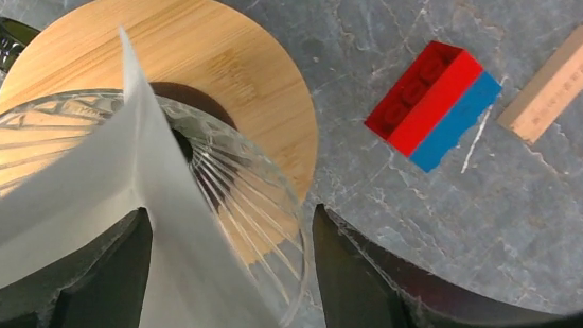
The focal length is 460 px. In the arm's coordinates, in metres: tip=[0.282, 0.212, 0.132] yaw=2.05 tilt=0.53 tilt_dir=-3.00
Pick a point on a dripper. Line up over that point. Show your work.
Dripper: pixel (251, 191)
Spot straight below the gripper: (219, 187)
Gap right in the image ≈ 0.012 m
Gap up in the image ≈ -0.002 m
Image right, in the arm's axes = (cos(yaw), sin(yaw)) = (cos(2.05), sin(2.05)) = (-0.461, 0.887)
Image up, in the arm's axes = (-sin(yaw), cos(yaw)) = (-0.887, -0.461)
Move = gap right · image right + gap up · image up = 0.012 · (-0.461, 0.887) + (-0.002) · (-0.887, -0.461) = (-0.004, 0.012) m
New position = tip + move = (0.282, 0.212) + (-0.004, 0.012) = (0.278, 0.224) m
Distance to move = √((-0.004)² + 0.012²) = 0.013 m
Lined up before moving (within 0.02 m)? 0.013 < 0.02, so yes
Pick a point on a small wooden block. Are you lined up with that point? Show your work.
Small wooden block: pixel (557, 83)
Spot straight below the gripper: (219, 187)
Gap right in the image ≈ 0.227 m
Gap up in the image ≈ 0.012 m
Image right, in the arm's axes = (cos(yaw), sin(yaw)) = (cos(2.05), sin(2.05)) = (-0.461, 0.887)
Image up, in the arm's axes = (-sin(yaw), cos(yaw)) = (-0.887, -0.461)
Move = gap right · image right + gap up · image up = 0.227 · (-0.461, 0.887) + 0.012 · (-0.887, -0.461) = (-0.115, 0.196) m
New position = tip + move = (0.282, 0.212) + (-0.115, 0.196) = (0.167, 0.408) m
Distance to move = √((-0.115)² + 0.196²) = 0.227 m
Lined up (within 0.02 m)? 0.227 ≥ 0.02, so no
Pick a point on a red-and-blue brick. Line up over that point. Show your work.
Red-and-blue brick: pixel (431, 104)
Spot straight below the gripper: (219, 187)
Gap right in the image ≈ 0.130 m
Gap up in the image ≈ 0.008 m
Image right, in the arm's axes = (cos(yaw), sin(yaw)) = (cos(2.05), sin(2.05)) = (-0.461, 0.887)
Image up, in the arm's axes = (-sin(yaw), cos(yaw)) = (-0.887, -0.461)
Move = gap right · image right + gap up · image up = 0.130 · (-0.461, 0.887) + 0.008 · (-0.887, -0.461) = (-0.067, 0.112) m
New position = tip + move = (0.282, 0.212) + (-0.067, 0.112) = (0.215, 0.324) m
Distance to move = √((-0.067)² + 0.112²) = 0.131 m
Lined up before moving (within 0.02 m)? 0.131 ≥ 0.02, so no
